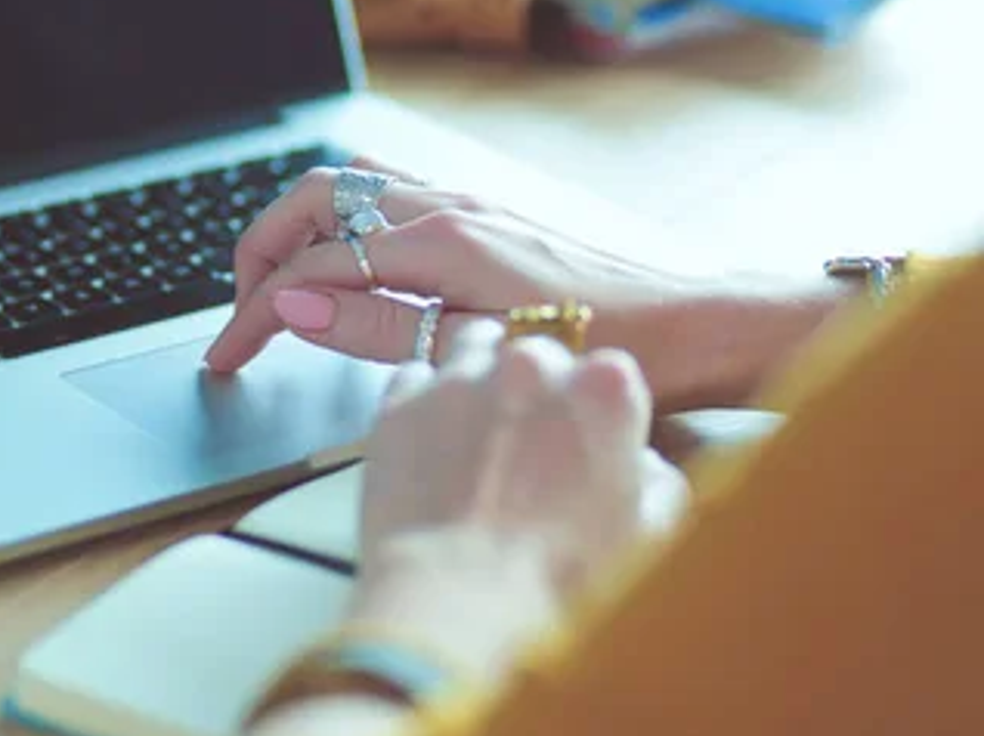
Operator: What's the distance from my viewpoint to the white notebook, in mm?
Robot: about 942 mm
